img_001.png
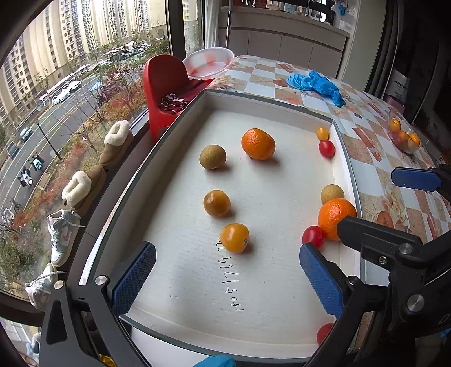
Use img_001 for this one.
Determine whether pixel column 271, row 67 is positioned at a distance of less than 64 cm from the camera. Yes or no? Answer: yes
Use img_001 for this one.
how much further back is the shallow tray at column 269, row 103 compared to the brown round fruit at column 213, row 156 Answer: around 6.1 cm
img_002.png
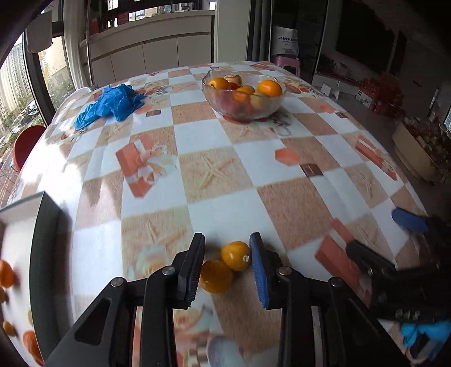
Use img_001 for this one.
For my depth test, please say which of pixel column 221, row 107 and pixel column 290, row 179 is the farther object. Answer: pixel column 221, row 107
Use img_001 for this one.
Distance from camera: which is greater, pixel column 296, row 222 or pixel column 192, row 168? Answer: pixel column 192, row 168
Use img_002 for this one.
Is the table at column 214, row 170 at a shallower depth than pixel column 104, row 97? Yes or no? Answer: yes
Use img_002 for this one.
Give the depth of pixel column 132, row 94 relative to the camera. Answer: around 28.6 cm
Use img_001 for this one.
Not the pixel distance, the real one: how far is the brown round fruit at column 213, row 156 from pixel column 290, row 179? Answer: around 8.8 cm
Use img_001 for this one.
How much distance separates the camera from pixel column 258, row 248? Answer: around 14.0 cm
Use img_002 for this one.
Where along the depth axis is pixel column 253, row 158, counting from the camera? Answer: around 18.3 cm
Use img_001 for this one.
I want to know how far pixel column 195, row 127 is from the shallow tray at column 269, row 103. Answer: around 11.3 cm
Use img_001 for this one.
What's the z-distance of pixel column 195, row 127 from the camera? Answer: around 22.4 cm
